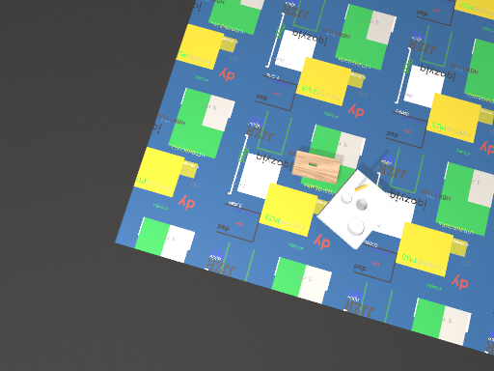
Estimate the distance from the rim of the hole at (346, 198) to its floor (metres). 0.005
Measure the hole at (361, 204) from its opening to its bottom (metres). 0.014
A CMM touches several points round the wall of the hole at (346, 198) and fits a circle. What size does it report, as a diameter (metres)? 0.020
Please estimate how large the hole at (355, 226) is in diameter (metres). 0.032
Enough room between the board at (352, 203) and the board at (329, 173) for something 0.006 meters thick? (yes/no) yes
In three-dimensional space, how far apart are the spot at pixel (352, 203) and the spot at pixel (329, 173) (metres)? 0.069
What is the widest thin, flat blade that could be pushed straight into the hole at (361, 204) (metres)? 0.021
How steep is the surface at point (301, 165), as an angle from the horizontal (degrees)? 0
